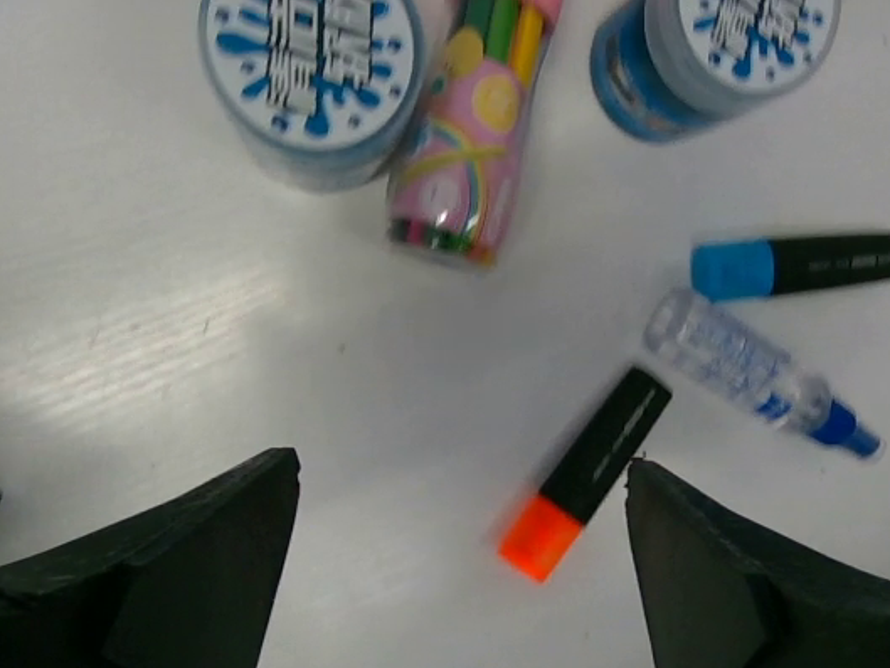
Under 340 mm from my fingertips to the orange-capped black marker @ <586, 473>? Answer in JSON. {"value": true}
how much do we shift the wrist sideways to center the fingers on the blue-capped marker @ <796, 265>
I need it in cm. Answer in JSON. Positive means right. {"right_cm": 14.4}
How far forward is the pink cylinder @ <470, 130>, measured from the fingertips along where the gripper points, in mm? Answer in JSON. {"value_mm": 133}
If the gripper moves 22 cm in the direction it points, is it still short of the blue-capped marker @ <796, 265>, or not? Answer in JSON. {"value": false}
